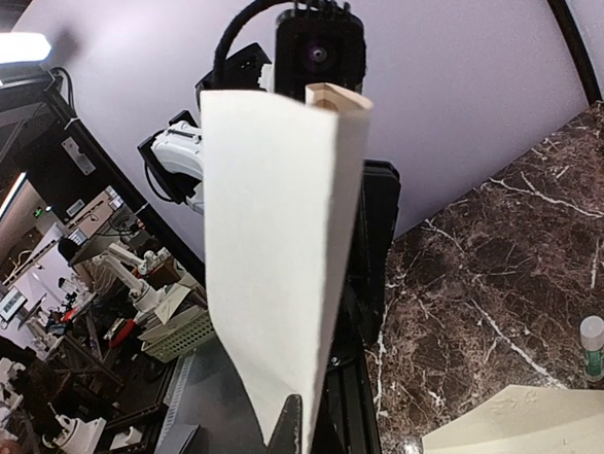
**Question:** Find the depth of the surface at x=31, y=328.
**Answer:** From where the picture was taken, the surface at x=31, y=328 is about 2.323 meters away.

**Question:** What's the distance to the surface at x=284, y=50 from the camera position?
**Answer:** Looking through the camera, the surface at x=284, y=50 is about 0.130 meters away.

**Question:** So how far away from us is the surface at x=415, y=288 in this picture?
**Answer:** As far as I can tell, the surface at x=415, y=288 is 0.553 meters from the camera.

